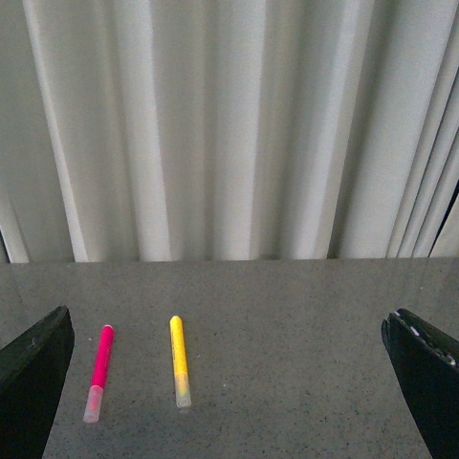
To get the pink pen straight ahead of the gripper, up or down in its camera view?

In the wrist camera frame, the gripper points at the pink pen by going down.

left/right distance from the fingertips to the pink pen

Laterally, the pink pen lies away from the gripper tips by 114 mm left.

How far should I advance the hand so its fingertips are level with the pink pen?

In the pointing direction, the distance still to close between the jaws and the pink pen is 227 mm.

